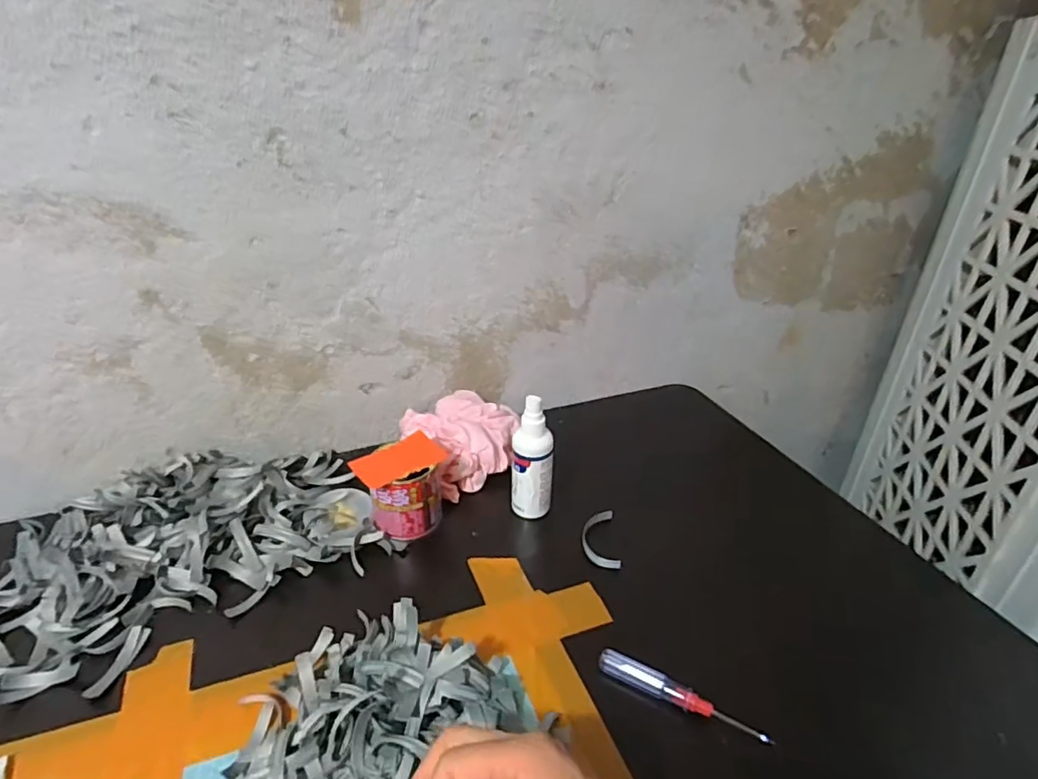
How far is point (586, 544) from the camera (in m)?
0.528
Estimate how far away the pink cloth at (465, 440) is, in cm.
62.2
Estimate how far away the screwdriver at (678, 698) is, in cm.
39.3
